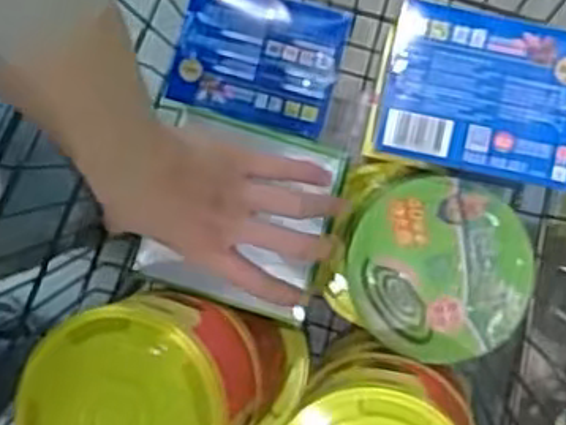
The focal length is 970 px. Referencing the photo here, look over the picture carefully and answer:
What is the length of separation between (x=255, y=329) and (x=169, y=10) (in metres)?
0.277

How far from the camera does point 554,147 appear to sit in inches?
25.09

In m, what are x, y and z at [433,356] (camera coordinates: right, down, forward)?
(0.111, 0.104, 0.724)

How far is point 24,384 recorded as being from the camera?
675mm

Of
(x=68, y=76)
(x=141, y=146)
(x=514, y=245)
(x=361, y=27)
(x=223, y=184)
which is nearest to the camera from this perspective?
(x=68, y=76)

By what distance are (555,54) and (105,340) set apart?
35.3 centimetres

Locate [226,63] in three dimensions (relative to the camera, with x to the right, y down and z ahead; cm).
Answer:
(-4.7, -12.3, 80.1)

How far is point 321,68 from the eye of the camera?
0.796 metres

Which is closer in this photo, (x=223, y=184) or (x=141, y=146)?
(x=141, y=146)

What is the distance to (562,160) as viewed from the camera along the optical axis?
63.7cm

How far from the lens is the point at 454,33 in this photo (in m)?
0.638

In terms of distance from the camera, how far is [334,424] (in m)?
0.639

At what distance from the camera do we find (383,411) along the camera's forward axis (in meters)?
0.634

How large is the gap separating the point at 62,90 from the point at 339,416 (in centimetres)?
29.7

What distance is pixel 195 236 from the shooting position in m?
0.629

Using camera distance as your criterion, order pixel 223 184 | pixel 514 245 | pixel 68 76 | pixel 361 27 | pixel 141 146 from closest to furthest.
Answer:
pixel 68 76 < pixel 141 146 < pixel 223 184 < pixel 514 245 < pixel 361 27

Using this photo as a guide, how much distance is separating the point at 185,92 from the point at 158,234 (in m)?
0.212

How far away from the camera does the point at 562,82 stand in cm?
63.7

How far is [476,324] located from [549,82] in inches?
7.56

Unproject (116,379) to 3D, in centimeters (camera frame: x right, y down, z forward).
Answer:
(-10.9, 10.9, 65.8)

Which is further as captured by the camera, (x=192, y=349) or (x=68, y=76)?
(x=192, y=349)

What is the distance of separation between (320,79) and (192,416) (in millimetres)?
298

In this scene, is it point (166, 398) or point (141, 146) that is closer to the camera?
point (141, 146)
